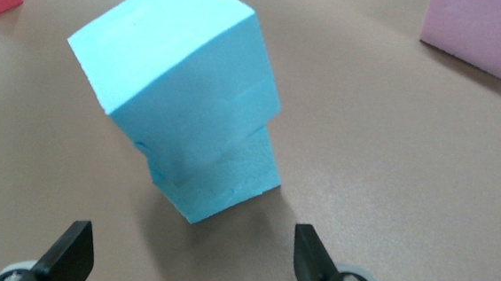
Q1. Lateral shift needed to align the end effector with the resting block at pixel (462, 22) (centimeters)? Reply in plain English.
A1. The TCP must translate sideways to align with the resting block at pixel (462, 22), by 16.5 cm right.

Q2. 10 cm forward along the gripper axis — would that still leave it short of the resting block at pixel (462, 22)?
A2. no

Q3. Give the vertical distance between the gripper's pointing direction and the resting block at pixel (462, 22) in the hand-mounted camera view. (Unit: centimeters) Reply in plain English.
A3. Looking through the wrist camera, the vertical separation between the gripper's forward line and the resting block at pixel (462, 22) is 10.6 cm up.

